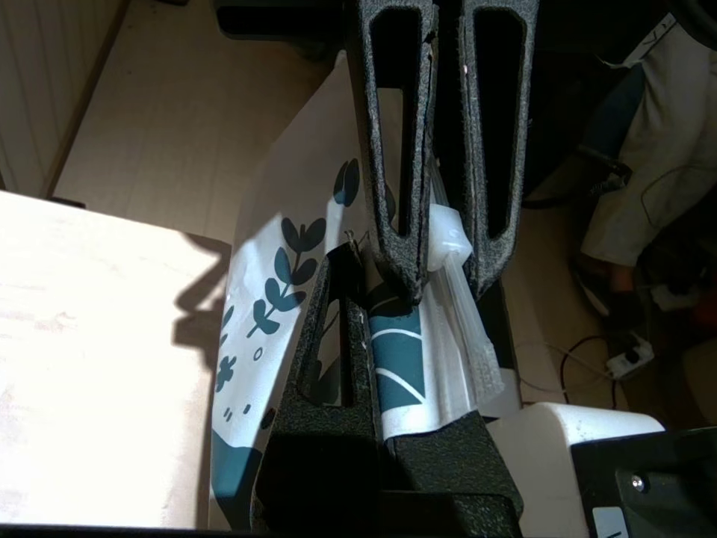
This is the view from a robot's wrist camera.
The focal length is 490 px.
quick q: the point at (125, 225) farther from cam than the point at (246, 62)? -> no
What distance separates the point at (8, 312) from the point at (246, 62) (millimeters)? A rough figure will do. -> 1526mm
how much deeper in the frame is the point at (225, 86) than the point at (171, 301)
(Unit: millimeters) A rough figure will do. -> 1193mm
